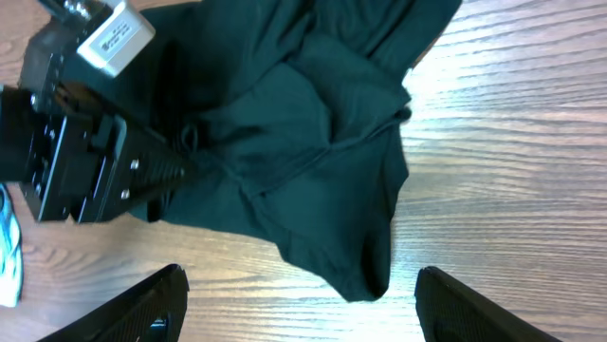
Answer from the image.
<question>Is the dark fabric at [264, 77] left or right of the gripper, and by how much (metres)?</question>
<answer>Left by 0.032 m</answer>
<question>How far must I translate sideways so my jaws align with the white label (metres)?</question>
<answer>Left by 0.107 m</answer>
<question>Report the white label's offset above or below the gripper's aim line in the gripper frame. Give it in metres.</question>
<answer>Up by 0.070 m</answer>
<question>How far is the dark fabric from where the picture was taken (metres)?</question>
<answer>0.260 m</answer>
